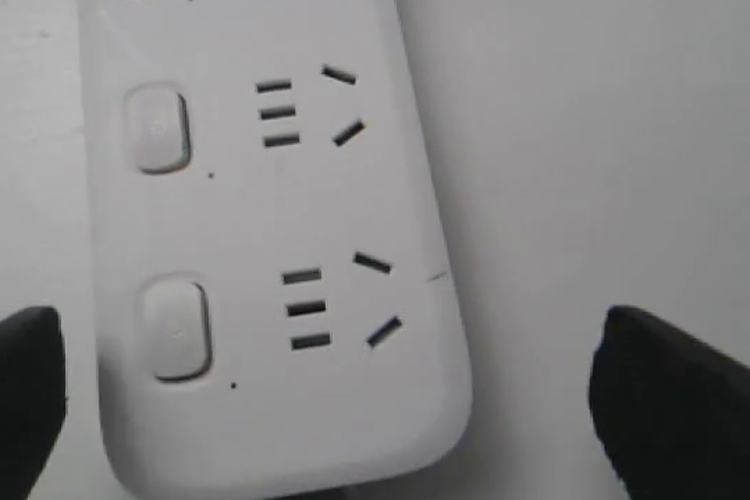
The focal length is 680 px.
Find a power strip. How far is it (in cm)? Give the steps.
Location: (284, 353)
Endpoints: (92, 205), (431, 186)
Size in the image = √((431 − 92)² + (205 − 186)²) = 340 px
Real size ≈ 6.5 cm
Depth = focal length × real size / size in the image = 680 × 6.5 / 340 = 13.0 cm
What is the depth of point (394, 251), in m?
0.13
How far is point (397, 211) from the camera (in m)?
0.13
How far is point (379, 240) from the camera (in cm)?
12.7
